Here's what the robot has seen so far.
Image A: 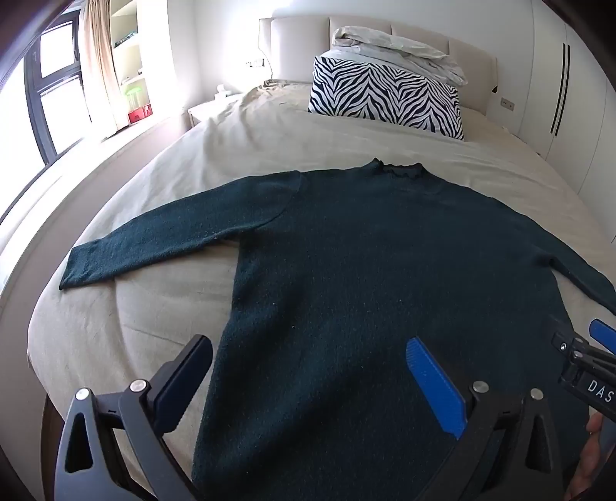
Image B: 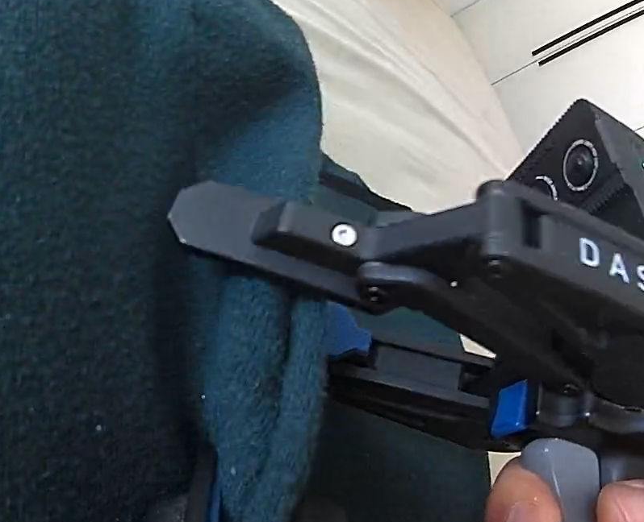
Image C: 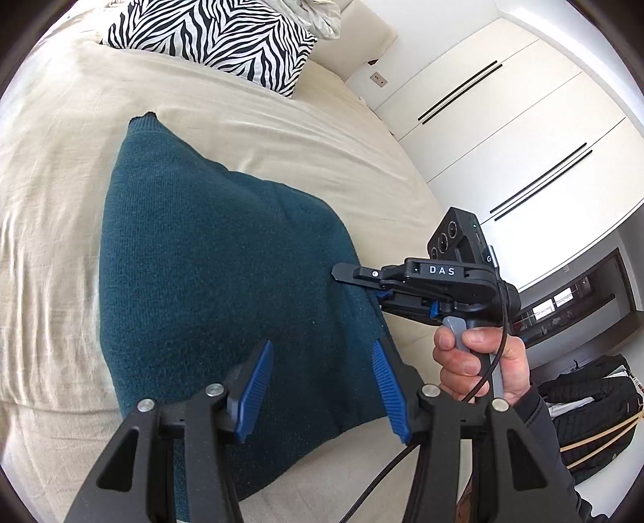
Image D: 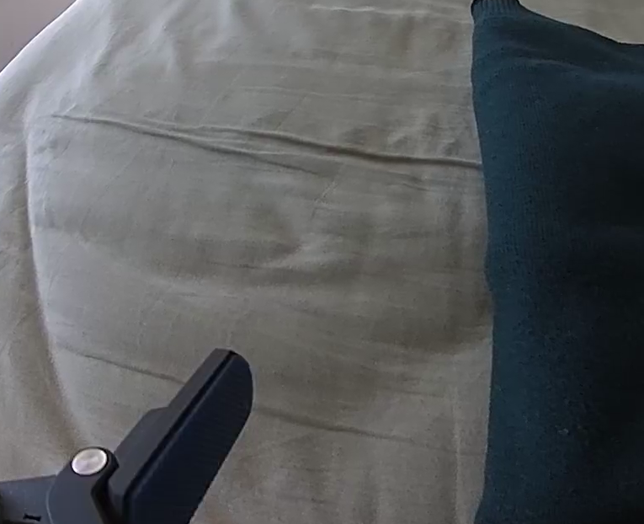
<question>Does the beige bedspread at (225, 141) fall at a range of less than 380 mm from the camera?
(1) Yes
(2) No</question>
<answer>(1) Yes</answer>
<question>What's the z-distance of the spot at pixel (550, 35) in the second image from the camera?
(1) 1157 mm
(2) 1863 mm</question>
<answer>(2) 1863 mm</answer>
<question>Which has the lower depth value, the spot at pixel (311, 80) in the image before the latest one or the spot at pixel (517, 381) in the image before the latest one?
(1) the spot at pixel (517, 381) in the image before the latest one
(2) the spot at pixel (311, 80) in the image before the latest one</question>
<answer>(1) the spot at pixel (517, 381) in the image before the latest one</answer>
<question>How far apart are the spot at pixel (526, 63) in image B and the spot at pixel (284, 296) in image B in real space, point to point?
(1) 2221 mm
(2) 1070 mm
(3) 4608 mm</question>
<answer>(1) 2221 mm</answer>
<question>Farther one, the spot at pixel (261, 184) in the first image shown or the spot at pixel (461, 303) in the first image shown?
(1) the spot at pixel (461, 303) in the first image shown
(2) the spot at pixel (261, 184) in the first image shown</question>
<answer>(2) the spot at pixel (261, 184) in the first image shown</answer>
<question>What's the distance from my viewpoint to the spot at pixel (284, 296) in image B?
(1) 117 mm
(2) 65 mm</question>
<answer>(1) 117 mm</answer>
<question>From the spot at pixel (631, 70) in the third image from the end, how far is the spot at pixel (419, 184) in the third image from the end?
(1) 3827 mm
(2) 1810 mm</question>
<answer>(2) 1810 mm</answer>
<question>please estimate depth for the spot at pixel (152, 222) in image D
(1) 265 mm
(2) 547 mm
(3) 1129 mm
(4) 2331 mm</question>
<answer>(1) 265 mm</answer>
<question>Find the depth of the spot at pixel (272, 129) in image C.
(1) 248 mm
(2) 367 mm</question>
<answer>(2) 367 mm</answer>
